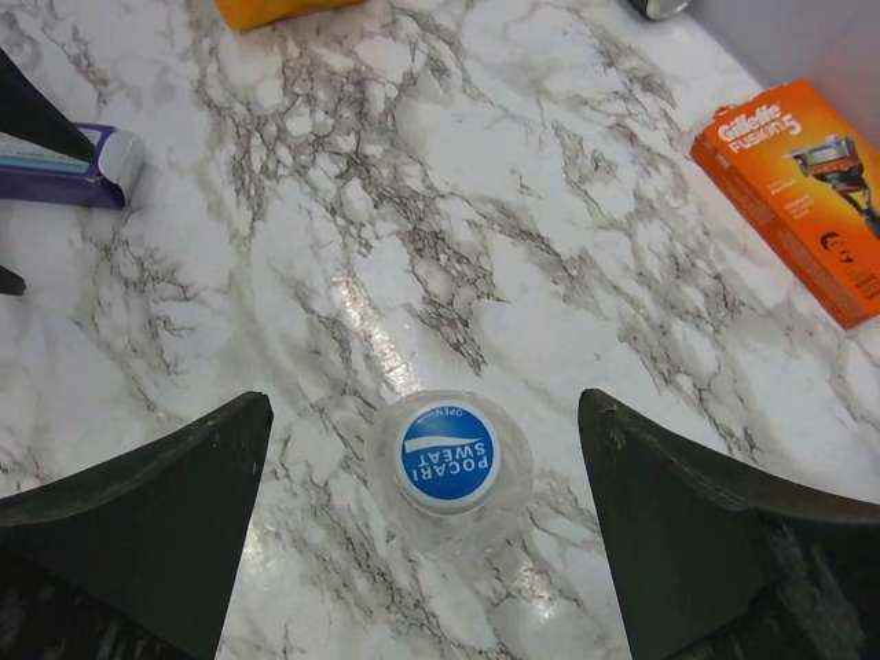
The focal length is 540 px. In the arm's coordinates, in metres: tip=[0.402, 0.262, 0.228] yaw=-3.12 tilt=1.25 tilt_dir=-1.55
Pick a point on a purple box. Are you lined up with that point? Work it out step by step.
Purple box: at (35, 172)
Spot straight below the gripper: (435, 486)
Gap right in the picture ≈ -0.289 m
Gap up in the picture ≈ 0.217 m
Picture right, in the arm's axes = (cos(yaw), sin(yaw)) = (cos(-3.12), sin(-3.12)) = (-1.000, -0.022)
Picture up, in the arm's axes = (-sin(yaw), cos(yaw)) = (0.022, -1.000)
Move = gap right * picture right + gap up * picture up = -0.289 * (-1.000, -0.022) + 0.217 * (0.022, -1.000) = (0.294, -0.211) m
Target = tip + move = (0.402, 0.262) + (0.294, -0.211) = (0.696, 0.051) m
Distance to move = sqrt(0.294^2 + (-0.211)^2) = 0.362 m
Lined up (within 0.02 m)? 0.362 >= 0.02, so no
